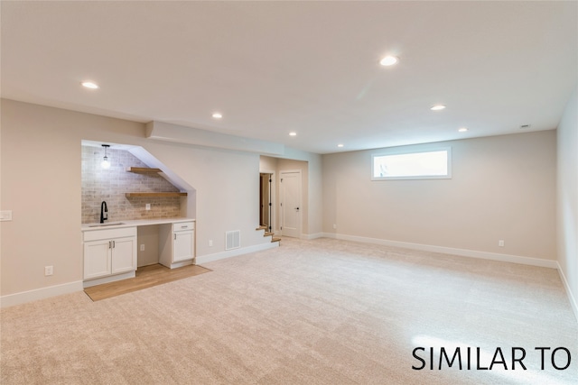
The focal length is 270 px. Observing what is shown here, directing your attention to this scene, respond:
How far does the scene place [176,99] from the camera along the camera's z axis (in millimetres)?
3289

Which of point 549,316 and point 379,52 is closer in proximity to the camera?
point 379,52

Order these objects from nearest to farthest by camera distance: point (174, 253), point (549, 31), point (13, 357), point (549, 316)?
1. point (549, 31)
2. point (13, 357)
3. point (549, 316)
4. point (174, 253)

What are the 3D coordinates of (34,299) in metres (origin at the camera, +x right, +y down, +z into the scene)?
(-3.31, 1.40, 3.45)

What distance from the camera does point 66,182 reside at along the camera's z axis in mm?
3750

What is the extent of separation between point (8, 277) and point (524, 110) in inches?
280

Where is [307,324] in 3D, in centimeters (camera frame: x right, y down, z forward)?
(20, 143, 287)

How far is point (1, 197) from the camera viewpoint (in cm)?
326

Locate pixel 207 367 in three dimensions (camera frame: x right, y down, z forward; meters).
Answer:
(-0.67, 1.44, 2.17)

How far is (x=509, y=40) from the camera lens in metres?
1.93

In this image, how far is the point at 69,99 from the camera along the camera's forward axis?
128 inches

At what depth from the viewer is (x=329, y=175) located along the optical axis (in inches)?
320

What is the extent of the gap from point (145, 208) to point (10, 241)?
2010 millimetres

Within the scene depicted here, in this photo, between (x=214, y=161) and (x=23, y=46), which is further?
(x=214, y=161)

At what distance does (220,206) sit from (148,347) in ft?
11.2

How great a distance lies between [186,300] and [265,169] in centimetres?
527

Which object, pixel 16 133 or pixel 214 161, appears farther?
pixel 214 161

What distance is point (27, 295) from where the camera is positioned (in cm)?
341

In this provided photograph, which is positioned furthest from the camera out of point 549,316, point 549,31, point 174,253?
point 174,253

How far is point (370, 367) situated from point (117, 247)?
3.99 meters

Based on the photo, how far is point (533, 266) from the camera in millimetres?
4992

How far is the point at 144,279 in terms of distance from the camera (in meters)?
4.36

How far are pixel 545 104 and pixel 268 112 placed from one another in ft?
11.8
